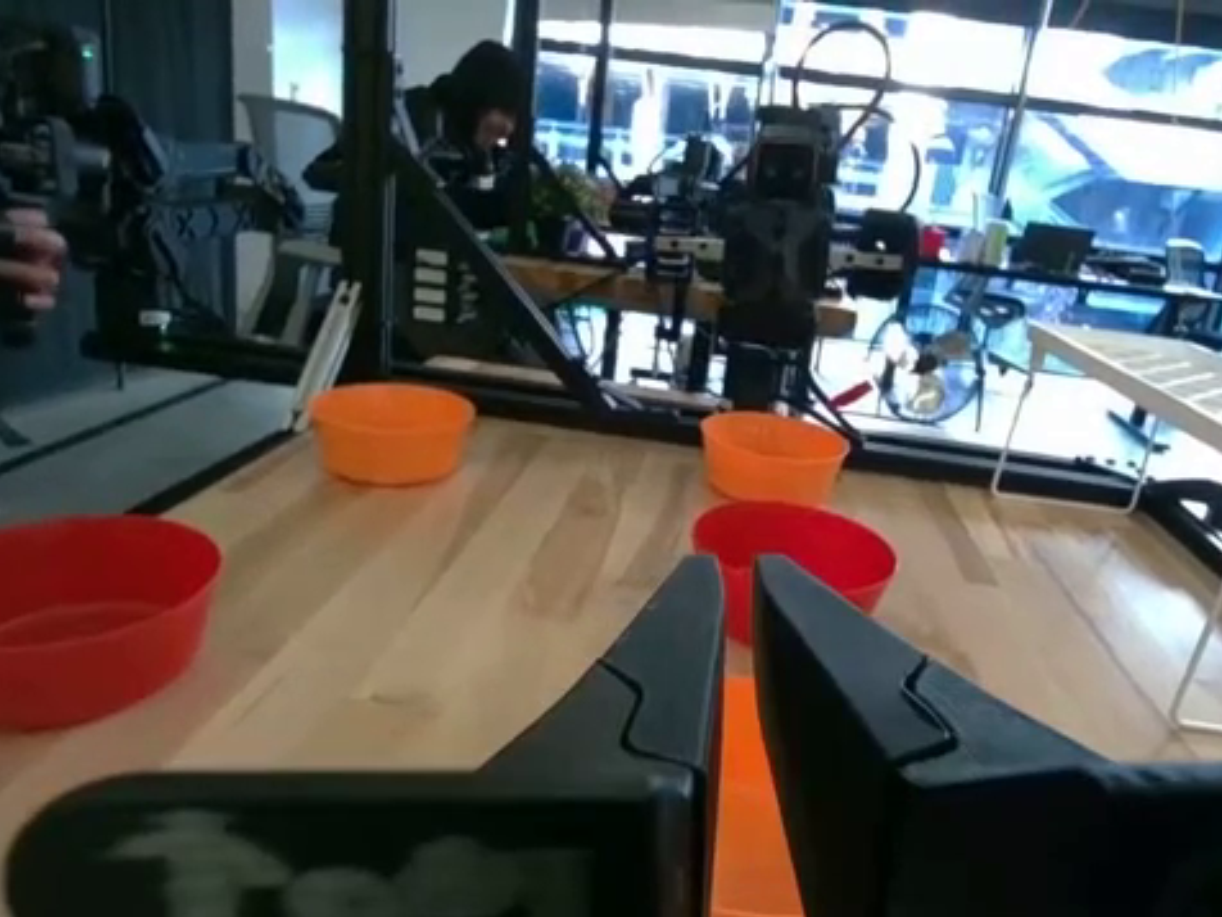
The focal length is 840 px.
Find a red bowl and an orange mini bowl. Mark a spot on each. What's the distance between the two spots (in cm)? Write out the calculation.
Red bowl: at (42, 615), depth ≈ 39.1 cm
Orange mini bowl: at (388, 458), depth ≈ 59.2 cm
Gap across the image ≈ 12.2 cm
Depth gap = 59.2 - 39.1 = 20.1 cm
Total distance = √(gap across the image² + depth gap²) = √(12.2² + 20.1²) = 23.5 cm
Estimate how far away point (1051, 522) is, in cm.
69.5
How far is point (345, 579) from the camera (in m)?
0.471
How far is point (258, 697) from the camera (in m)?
0.366
